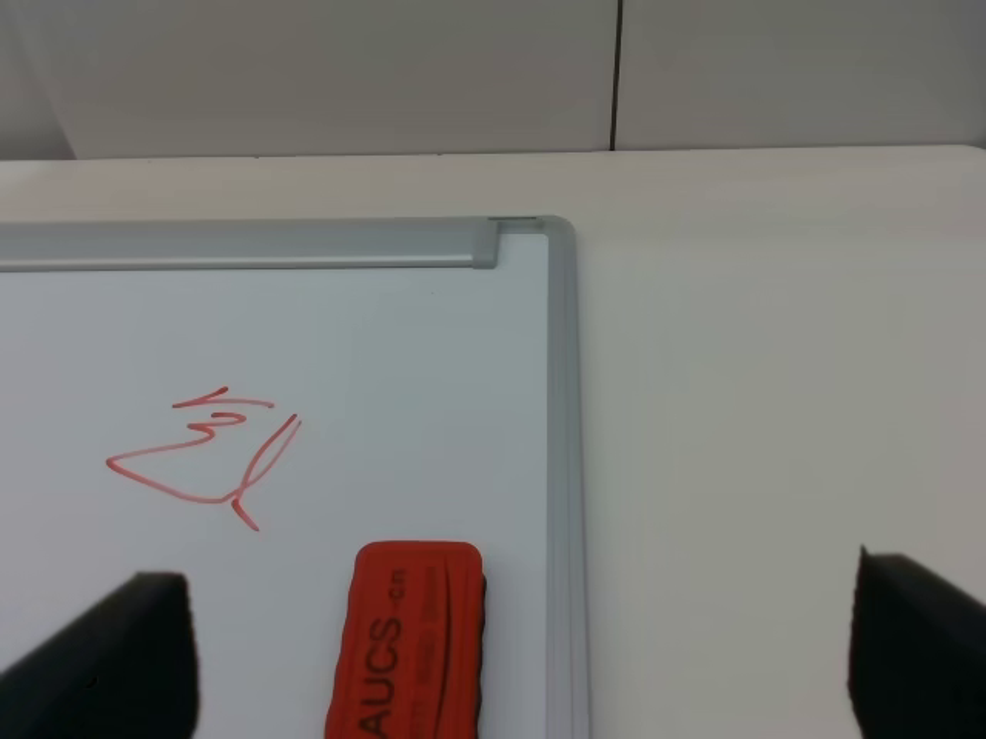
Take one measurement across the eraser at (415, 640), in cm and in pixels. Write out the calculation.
Real span ≈ 5.7 cm
Edges: (342, 637), (481, 644)
Span in the image = √((481 − 342)² + (644 − 637)²) = 139 px
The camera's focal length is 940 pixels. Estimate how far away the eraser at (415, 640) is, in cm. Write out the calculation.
Distance = focal length × real span ÷ span in the image = 940 × 5.7 ÷ 139 = 38.5 cm
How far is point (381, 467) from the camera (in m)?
0.480
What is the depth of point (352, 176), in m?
0.679
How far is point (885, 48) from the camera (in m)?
0.629
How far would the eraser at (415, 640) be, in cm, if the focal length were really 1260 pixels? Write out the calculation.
Distance = focal length × real span ÷ span in the image = 1260 × 5.7 ÷ 139 = 51.7 cm
